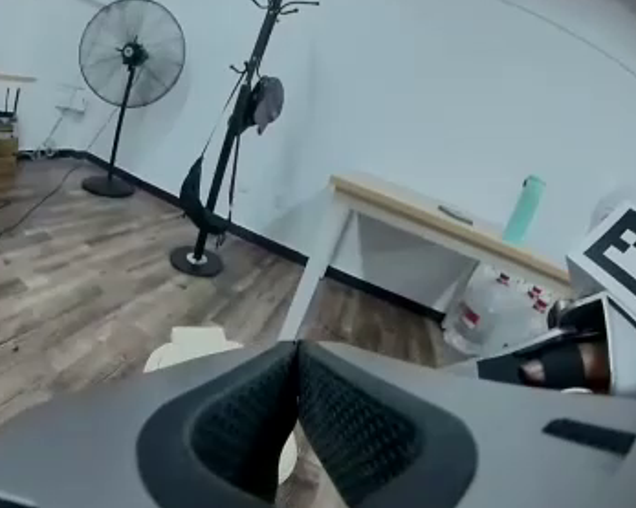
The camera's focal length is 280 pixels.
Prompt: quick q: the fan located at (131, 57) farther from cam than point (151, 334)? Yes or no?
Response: Yes

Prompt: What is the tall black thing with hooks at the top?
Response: It is a coat rack.

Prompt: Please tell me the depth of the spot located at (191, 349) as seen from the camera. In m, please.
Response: 0.52 metres

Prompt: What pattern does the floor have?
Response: The floor has a wood-grain pattern laid out in planks.

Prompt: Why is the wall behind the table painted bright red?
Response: It isn't red; the wall is pale, whitish blue.

